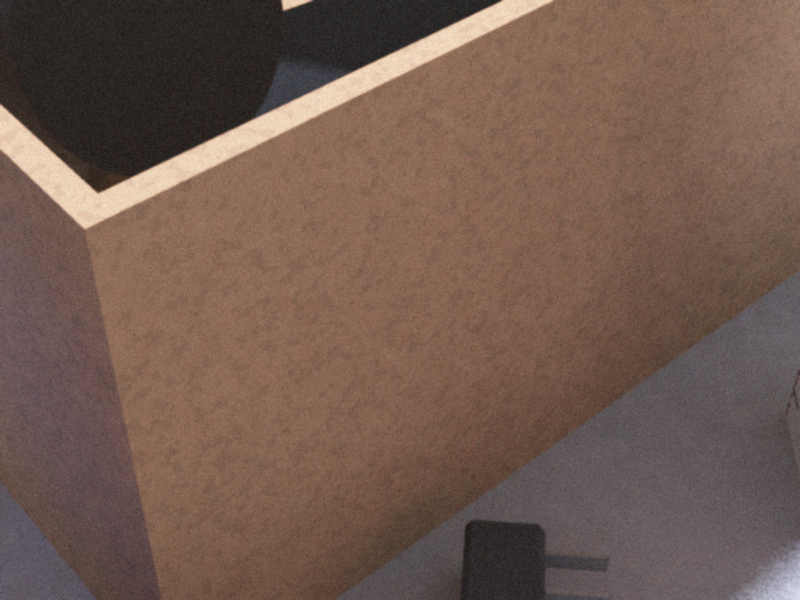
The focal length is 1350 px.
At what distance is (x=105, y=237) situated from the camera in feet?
0.821

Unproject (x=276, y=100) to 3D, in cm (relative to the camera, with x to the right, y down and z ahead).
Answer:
(-3.9, -6.3, 42.8)

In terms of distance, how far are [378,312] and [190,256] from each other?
0.067 m

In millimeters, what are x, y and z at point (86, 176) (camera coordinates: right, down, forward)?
(-113, -45, 486)

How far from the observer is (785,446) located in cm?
43.0

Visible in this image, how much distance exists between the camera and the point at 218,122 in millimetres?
356

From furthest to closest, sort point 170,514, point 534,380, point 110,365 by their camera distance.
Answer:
point 534,380, point 170,514, point 110,365

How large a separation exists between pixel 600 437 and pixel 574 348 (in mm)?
43

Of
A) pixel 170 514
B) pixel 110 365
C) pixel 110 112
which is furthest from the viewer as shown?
pixel 110 112

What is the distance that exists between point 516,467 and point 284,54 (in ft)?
0.514

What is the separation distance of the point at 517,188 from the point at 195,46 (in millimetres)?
91

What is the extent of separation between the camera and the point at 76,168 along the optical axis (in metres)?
0.481

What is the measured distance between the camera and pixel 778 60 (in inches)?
15.38

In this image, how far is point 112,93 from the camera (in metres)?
0.336

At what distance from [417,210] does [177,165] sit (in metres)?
0.070

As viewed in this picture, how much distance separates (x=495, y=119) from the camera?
31.3 centimetres

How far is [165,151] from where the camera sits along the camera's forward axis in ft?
1.144

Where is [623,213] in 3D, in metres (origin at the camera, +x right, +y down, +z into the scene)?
(0.063, -0.024, 0.378)

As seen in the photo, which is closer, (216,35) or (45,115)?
(45,115)

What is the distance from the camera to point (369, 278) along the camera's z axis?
31.3cm

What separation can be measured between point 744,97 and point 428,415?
0.130 metres

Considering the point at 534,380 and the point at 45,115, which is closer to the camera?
the point at 45,115

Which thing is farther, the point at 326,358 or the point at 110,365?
the point at 326,358
